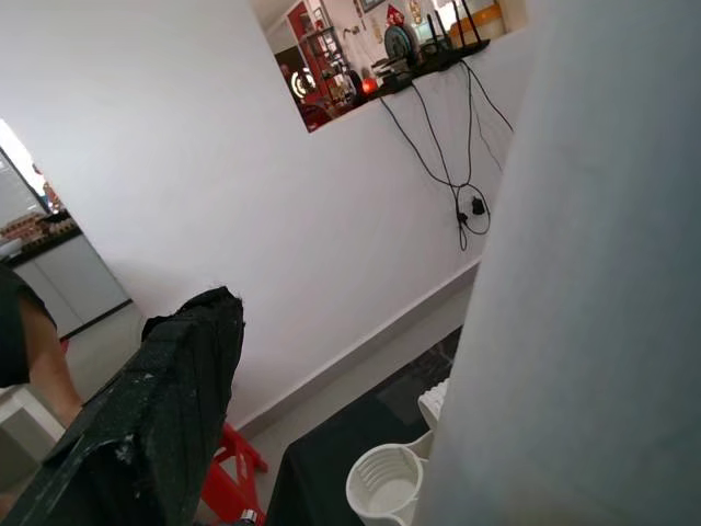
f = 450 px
pixel [552, 344] observed depth (centimetres):
7.9
pixel [662, 68] depth (from camera) (centimetres):
7.5
distance pixel [640, 250] to pixel [662, 68] (centimetres):
3.1
